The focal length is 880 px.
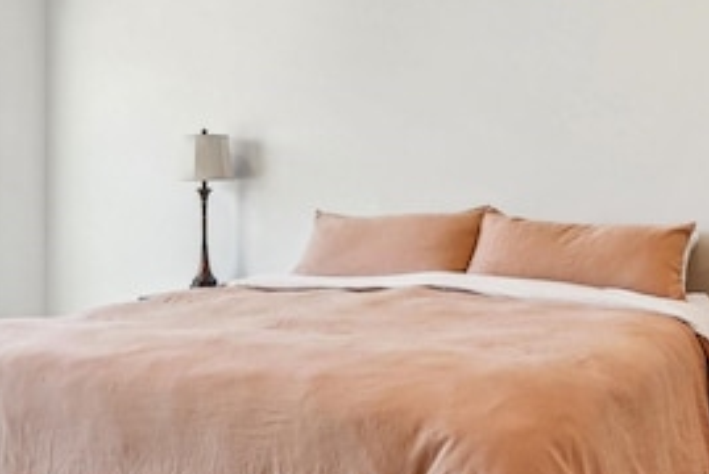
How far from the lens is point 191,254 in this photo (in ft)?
15.3

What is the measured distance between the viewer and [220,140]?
169 inches

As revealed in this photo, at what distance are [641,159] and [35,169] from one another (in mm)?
3318

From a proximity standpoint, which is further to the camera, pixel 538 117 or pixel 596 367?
pixel 538 117

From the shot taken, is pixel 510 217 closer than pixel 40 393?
No

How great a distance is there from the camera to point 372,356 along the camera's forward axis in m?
1.94

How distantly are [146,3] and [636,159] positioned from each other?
107 inches

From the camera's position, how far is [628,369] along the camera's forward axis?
1948 millimetres

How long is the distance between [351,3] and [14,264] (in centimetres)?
232

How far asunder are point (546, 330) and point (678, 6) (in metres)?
1.64

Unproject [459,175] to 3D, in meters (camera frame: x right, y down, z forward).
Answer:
(0.46, -0.27, 3.78)

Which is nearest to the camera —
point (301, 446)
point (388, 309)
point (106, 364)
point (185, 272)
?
point (301, 446)

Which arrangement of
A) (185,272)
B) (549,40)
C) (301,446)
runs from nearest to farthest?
(301,446) → (549,40) → (185,272)

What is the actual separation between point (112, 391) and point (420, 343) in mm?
672

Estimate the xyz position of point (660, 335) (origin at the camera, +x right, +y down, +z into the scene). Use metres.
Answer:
(0.83, 0.27, 2.30)

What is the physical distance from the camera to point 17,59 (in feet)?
16.3

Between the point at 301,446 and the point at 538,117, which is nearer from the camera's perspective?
the point at 301,446

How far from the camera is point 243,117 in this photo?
444 centimetres

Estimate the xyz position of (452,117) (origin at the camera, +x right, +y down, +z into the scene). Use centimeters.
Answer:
(43, -53, 380)

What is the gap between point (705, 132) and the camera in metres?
3.17

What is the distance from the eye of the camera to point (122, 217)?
4891 millimetres

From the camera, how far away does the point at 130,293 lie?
16.0ft

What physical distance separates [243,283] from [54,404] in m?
1.55
